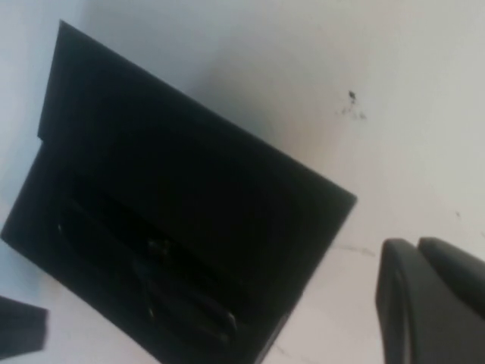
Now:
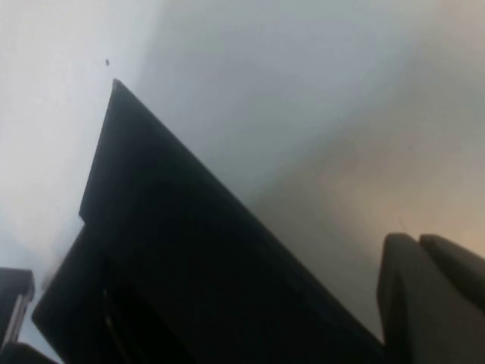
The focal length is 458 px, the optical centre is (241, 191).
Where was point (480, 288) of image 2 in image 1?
on the gripper
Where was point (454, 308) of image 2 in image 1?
on the gripper
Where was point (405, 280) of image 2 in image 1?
on the gripper
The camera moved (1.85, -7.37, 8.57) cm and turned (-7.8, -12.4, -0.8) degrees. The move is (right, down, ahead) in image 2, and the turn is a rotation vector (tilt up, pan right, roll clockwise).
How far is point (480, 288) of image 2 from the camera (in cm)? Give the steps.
In image 1: it moves with the camera, so can't triangulate
Depth ~ 9.1 cm
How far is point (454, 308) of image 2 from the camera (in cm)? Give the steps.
In image 1: it moves with the camera, so can't triangulate
Depth ~ 8.2 cm
